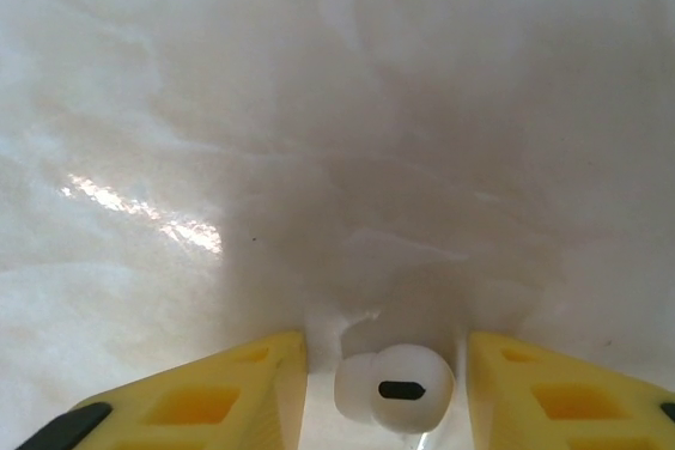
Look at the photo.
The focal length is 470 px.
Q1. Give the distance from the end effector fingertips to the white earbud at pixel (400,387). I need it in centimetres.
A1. That's about 1.0 centimetres.

